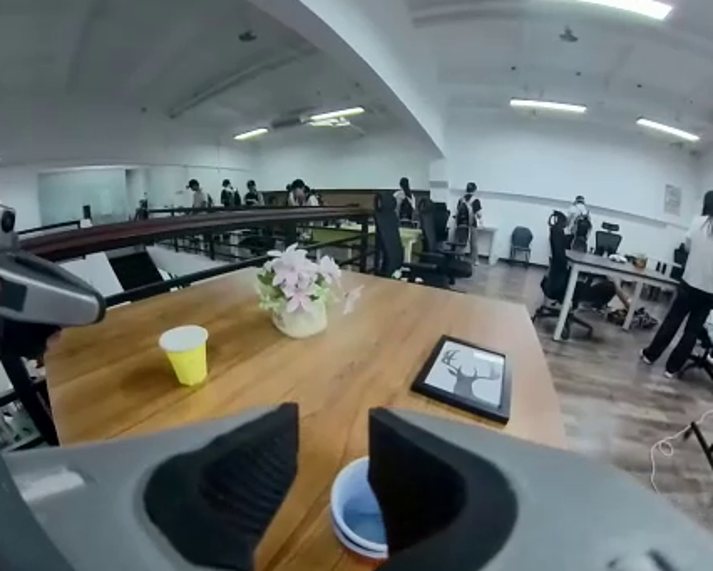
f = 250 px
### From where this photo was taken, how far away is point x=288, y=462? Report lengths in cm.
Point x=288, y=462 sits about 9.4 centimetres away.

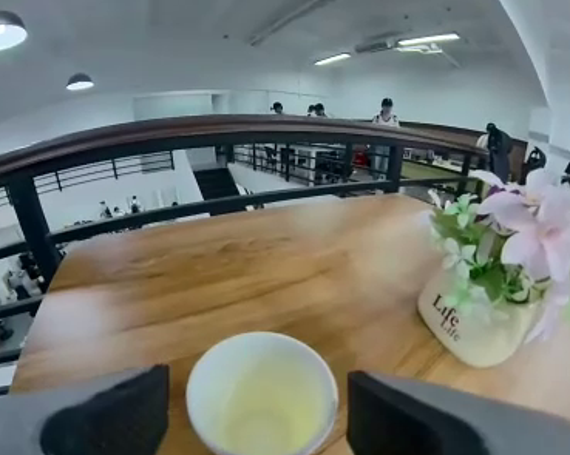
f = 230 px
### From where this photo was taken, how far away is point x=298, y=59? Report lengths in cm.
Point x=298, y=59 sits about 603.5 centimetres away.

